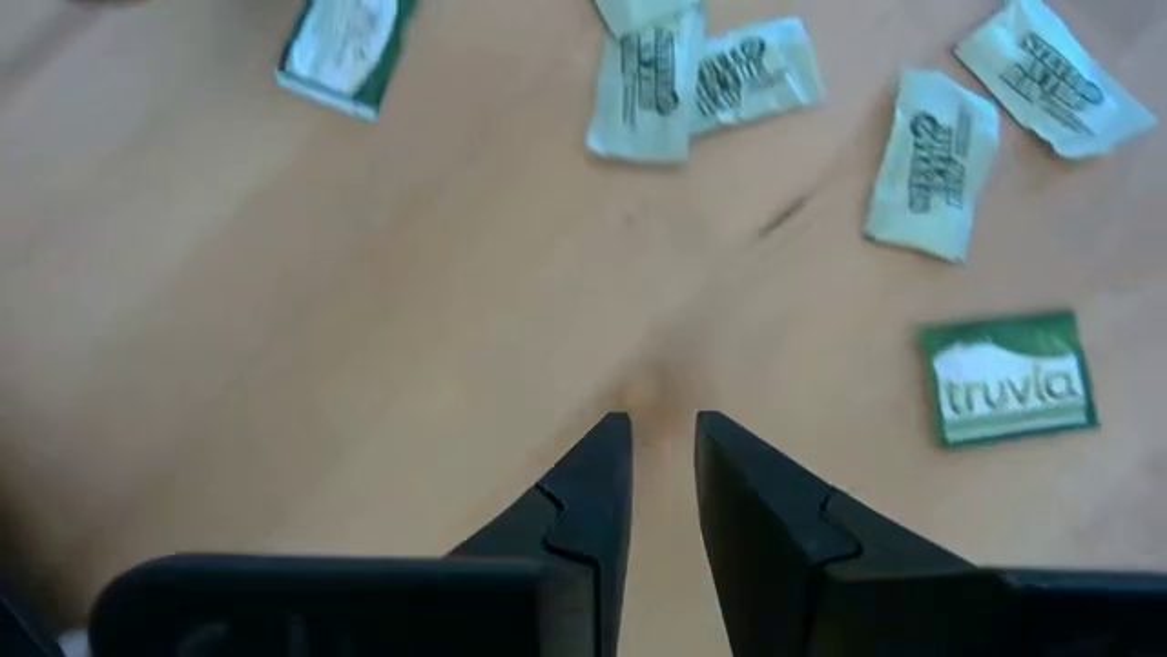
the dark-green Truvia sachet grasp width: 51 millimeters.
